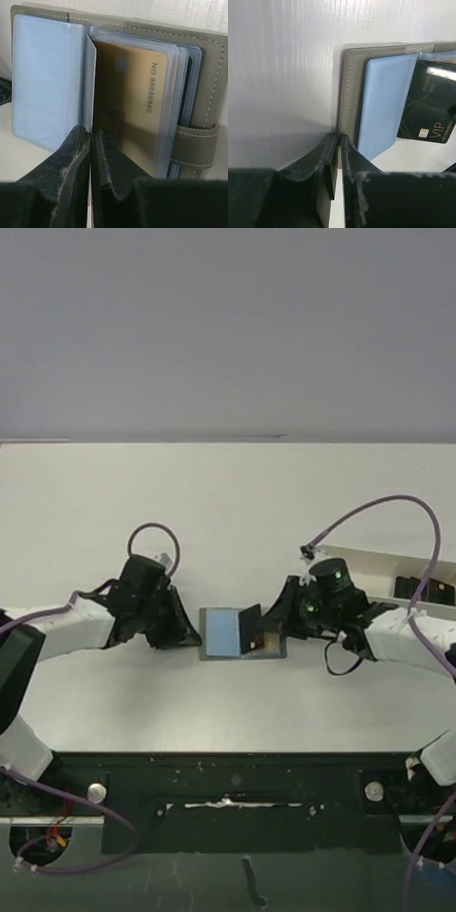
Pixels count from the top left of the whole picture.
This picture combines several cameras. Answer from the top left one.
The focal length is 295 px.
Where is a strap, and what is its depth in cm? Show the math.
Position in the image: (195, 143)
Opposite edges: (174, 142), (215, 148)
Apparent span = √((215 - 174)² + (148 - 142)²) = 41 px
True span ≈ 2.0 cm
Depth = focal length × true span / apparent span = 295 × 2.0 / 41 = 14.4 cm
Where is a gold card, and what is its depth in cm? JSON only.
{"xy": [140, 99], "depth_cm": 15.3}
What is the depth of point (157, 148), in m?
0.154
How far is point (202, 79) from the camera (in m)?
0.146
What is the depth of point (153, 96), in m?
0.147
